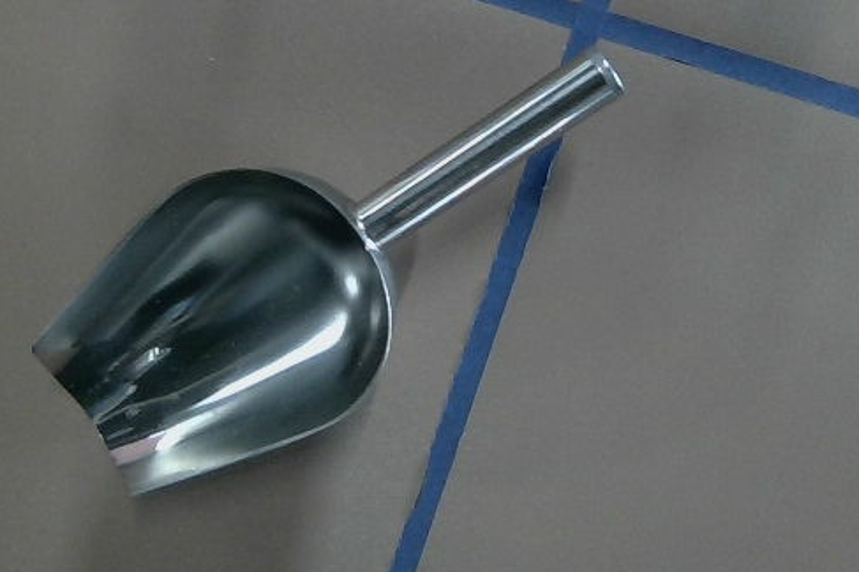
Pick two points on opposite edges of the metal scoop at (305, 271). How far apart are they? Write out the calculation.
Actual span ≈ 23.0 cm
Edges: (92, 421), (607, 60)
Apparent span = √((607 − 92)² + (421 − 60)²) = 629 px
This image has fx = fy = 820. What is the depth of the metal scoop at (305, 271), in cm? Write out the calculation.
Depth = focal length × actual span ÷ apparent span = 820 × 23.0 ÷ 629 = 30.0 cm
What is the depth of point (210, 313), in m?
0.294
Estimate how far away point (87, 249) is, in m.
0.324
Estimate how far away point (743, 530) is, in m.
0.312
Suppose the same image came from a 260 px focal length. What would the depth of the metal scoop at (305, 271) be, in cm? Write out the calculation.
Depth = focal length × actual span ÷ apparent span = 260 × 23.0 ÷ 629 = 9.5 cm
